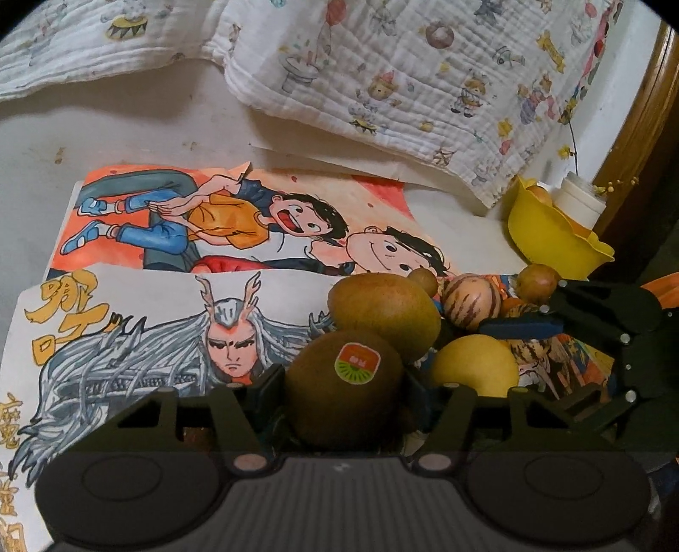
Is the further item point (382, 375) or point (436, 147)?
point (436, 147)

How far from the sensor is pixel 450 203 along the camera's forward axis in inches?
17.69

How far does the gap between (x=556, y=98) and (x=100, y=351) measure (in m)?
0.562

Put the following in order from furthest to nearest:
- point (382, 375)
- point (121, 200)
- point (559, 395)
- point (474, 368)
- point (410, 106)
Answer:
point (410, 106) > point (559, 395) > point (121, 200) > point (474, 368) > point (382, 375)

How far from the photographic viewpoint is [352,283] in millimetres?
189

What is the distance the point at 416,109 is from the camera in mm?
293

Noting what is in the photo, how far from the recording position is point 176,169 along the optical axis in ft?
0.879

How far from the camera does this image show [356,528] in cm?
4.0

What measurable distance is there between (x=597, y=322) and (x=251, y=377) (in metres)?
0.216

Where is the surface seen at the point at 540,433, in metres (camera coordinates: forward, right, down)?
(0.063, 0.051, 0.036)

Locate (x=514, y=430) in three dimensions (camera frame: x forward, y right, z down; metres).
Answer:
(0.068, 0.045, 0.036)

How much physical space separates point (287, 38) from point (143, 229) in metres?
0.178

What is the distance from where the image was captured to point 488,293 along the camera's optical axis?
235 millimetres

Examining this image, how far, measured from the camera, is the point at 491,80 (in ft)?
0.929

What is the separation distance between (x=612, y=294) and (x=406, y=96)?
266 mm

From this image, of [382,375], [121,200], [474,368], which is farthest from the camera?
[121,200]

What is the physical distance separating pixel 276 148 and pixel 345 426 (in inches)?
10.08

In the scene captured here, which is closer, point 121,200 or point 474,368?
point 474,368

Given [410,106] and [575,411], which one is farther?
[410,106]

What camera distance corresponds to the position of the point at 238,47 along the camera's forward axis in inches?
6.64

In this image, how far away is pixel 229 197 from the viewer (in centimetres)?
27.6

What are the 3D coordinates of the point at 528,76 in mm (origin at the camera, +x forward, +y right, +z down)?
(282, 242, -283)

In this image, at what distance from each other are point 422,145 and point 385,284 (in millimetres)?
234
